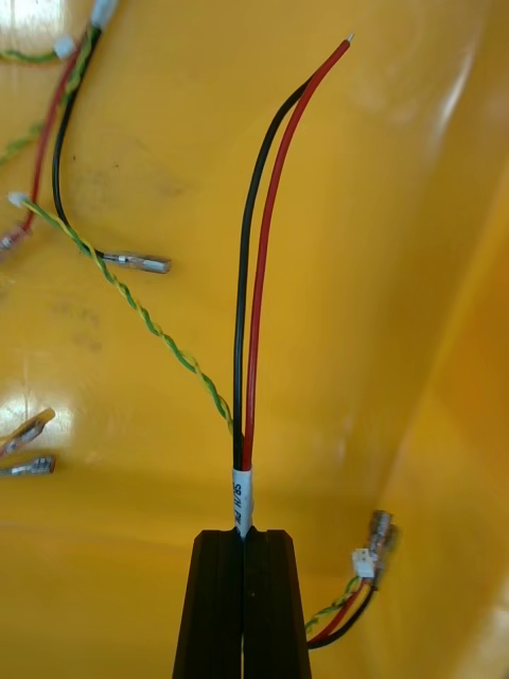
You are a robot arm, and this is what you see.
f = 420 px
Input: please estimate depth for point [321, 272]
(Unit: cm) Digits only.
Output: 14.4
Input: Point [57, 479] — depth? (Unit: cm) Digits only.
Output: 18.0
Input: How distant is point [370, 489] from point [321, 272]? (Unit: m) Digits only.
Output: 0.099
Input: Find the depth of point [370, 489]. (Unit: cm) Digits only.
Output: 18.0
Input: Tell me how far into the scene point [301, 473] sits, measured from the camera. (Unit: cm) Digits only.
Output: 17.7
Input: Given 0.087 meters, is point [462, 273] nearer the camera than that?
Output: Nope
